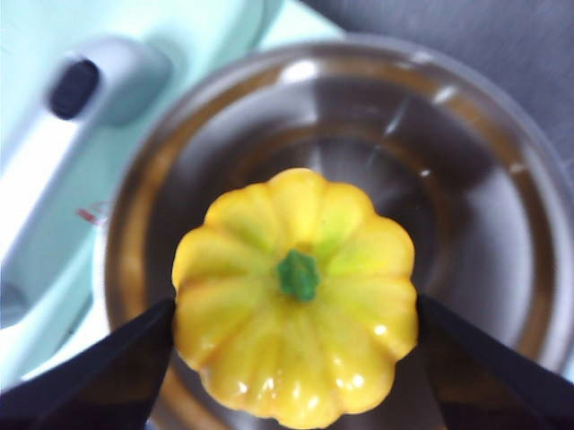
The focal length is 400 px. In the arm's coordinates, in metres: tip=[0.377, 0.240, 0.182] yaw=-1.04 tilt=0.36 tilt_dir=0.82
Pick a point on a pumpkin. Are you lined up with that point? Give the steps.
Pumpkin: pixel (296, 300)
Where the gripper would land: (297, 310)
Offset right in the image ≈ 0.001 m
Offset up in the image ≈ 0.008 m
Image right, in the arm's axes = (cos(yaw), sin(yaw)) = (cos(-1.04), sin(-1.04)) = (0.506, -0.862)
Image up, in the arm's axes = (-sin(yaw), cos(yaw)) = (0.862, 0.506)
Move = offset right × image right + offset up × image up = 0.001 × (0.506, -0.862) + 0.008 × (0.862, 0.506) = (0.007, 0.003) m
Target = tip + move = (0.377, 0.240) + (0.007, 0.003) = (0.384, 0.243) m
Distance to move = √(0.007² + 0.003²) = 0.008 m
Lined up (within 0.02 m)? 0.008 < 0.02, so yes
